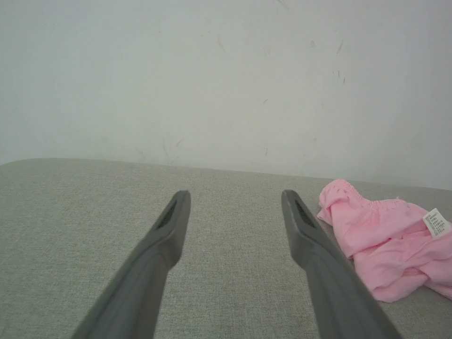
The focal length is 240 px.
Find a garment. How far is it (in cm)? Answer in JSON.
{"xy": [396, 245], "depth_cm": 25.0}
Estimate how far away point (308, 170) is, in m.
0.681
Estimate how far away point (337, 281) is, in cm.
6.2
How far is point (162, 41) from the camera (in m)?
0.493
